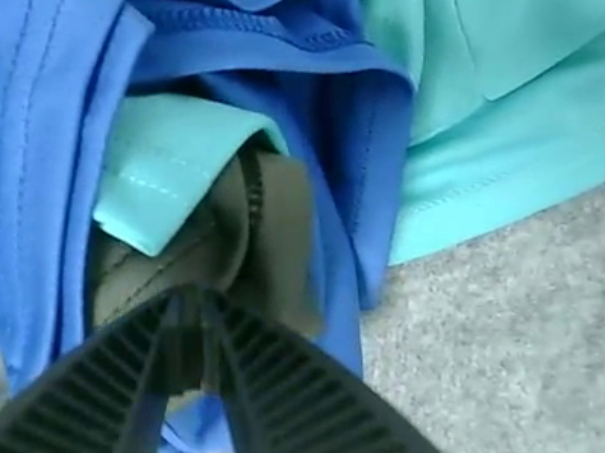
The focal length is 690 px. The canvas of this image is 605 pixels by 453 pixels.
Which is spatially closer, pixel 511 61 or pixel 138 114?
pixel 138 114

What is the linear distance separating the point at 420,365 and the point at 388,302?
0.027m

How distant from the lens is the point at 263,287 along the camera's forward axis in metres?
0.135

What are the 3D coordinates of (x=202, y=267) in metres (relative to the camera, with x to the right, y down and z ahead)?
(-0.019, 0.008, 0.129)

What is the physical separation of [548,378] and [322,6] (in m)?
0.146

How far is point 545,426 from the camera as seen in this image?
24.8cm

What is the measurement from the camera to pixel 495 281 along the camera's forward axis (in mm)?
228

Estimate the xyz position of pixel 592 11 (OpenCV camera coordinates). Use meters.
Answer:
(0.078, -0.059, 0.195)

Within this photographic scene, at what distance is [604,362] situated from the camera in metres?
0.240

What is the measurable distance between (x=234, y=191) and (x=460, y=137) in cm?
10.4

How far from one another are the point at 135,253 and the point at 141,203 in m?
0.012

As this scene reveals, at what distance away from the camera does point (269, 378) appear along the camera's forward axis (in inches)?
3.95

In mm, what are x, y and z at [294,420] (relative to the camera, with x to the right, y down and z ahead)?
(-1, 25, 93)

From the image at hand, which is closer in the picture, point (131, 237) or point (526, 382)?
point (131, 237)

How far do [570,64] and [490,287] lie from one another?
0.072 m

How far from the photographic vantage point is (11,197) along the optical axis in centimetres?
12.1

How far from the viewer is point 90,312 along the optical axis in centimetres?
12.9

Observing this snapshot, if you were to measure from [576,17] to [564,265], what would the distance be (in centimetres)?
7.6

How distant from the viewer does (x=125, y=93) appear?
126 millimetres

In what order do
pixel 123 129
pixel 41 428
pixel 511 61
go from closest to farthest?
1. pixel 41 428
2. pixel 123 129
3. pixel 511 61

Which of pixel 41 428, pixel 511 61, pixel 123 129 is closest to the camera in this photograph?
pixel 41 428

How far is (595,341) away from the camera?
0.237m
